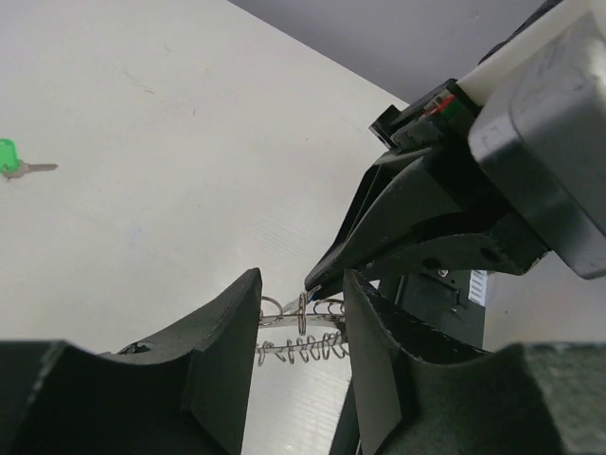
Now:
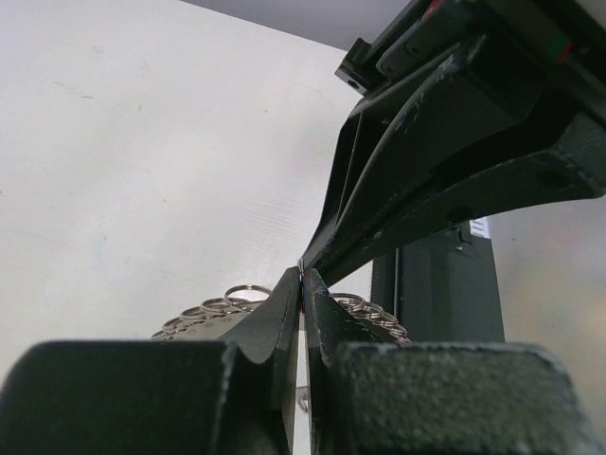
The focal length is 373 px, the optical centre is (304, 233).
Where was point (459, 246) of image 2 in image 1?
[454, 308]
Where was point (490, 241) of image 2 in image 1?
[484, 309]
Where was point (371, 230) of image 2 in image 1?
moved
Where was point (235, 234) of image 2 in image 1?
[254, 251]
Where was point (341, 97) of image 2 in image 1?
[378, 140]
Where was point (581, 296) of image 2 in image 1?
hidden
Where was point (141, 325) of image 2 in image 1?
[153, 317]
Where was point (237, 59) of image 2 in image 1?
[291, 82]
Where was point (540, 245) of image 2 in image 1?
[529, 323]
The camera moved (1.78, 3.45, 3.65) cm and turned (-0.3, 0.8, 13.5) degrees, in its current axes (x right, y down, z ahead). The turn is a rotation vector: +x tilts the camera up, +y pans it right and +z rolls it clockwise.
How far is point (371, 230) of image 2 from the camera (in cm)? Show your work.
Same point in image 1: it moved, so can't triangulate
Estimated depth ≈ 14.4 cm
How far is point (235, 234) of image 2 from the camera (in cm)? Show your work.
Same point in image 1: (254, 251)
Lens distortion: small
Corrected for the turn = (254, 251) rotated by (0.3, -0.8, -13.5) degrees = (254, 261)
Parallax in y = 261 - 234 = 27 px
Pixels from centre = 261 - 233 = 28 px
Depth = (focal length · move down - pixels from centre · move ahead) / parallax = (373 · 3.45 - 28 · 3.65) / 27 = (1286.85 - 102.2) / 27 = 1184.65 / 27 = 43.9 cm
